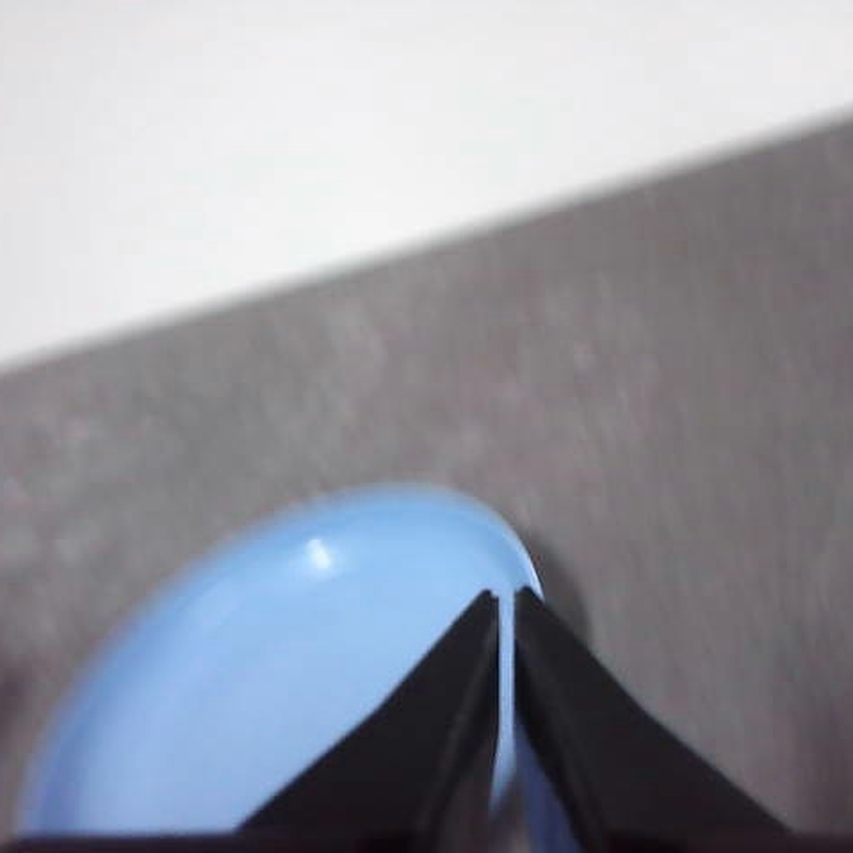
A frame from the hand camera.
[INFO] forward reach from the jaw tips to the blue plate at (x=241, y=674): 18 cm
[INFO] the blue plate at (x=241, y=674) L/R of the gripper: left
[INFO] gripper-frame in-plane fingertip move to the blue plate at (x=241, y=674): 11 cm left / 15 cm down
